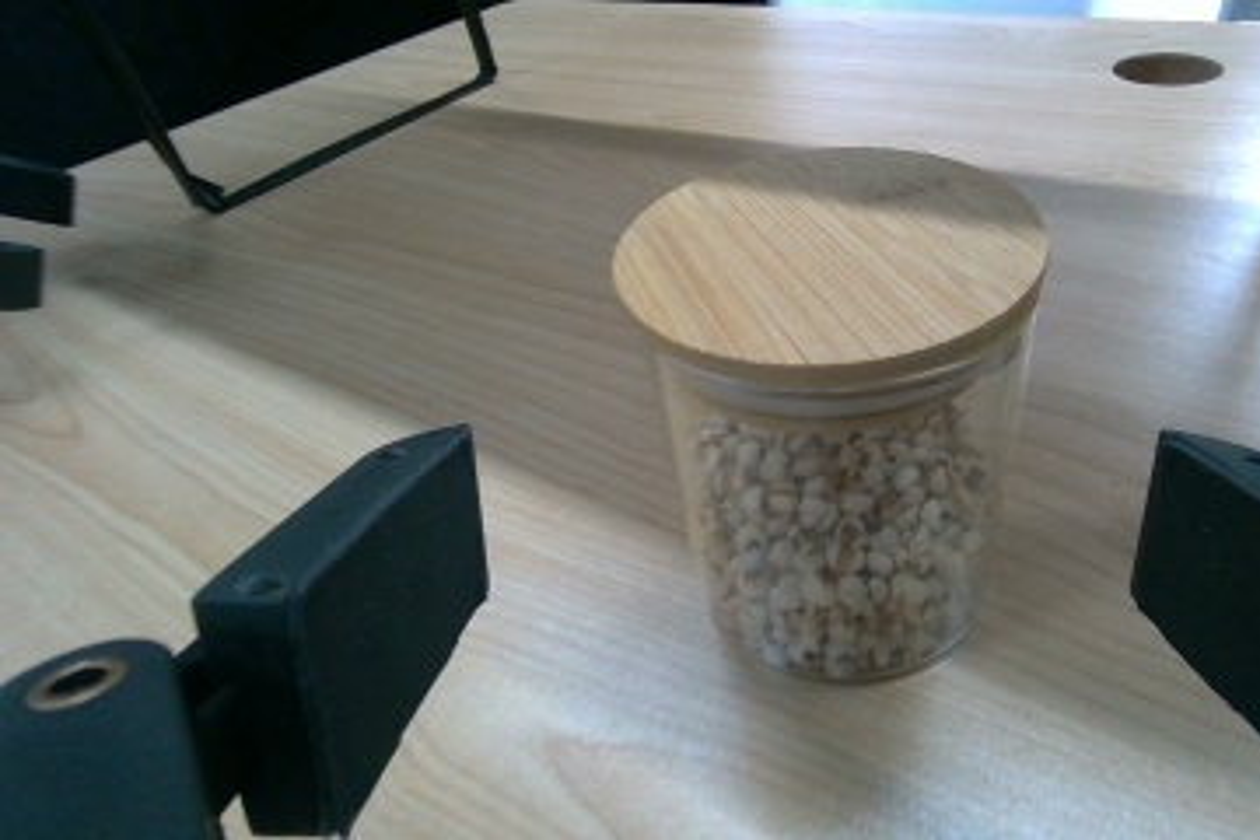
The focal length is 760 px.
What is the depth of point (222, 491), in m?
0.217
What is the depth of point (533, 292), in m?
0.282
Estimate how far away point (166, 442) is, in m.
0.237
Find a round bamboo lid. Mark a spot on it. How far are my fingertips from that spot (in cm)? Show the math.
Where the fingertips would meet: at (799, 463), depth ≈ 11.2 cm
Round bamboo lid: at (831, 267), depth ≈ 11.3 cm
Forward = object depth − fingertip depth = 11.3 − 11.2 = 0.1 cm
Right of the fingertips ≈ 0.5 cm
Down from the fingertips ≈ -2.9 cm
Distance = √(forward² + right² + down²) = √(0.1² + 0.5² + (-2.9)²) = 2.9 cm
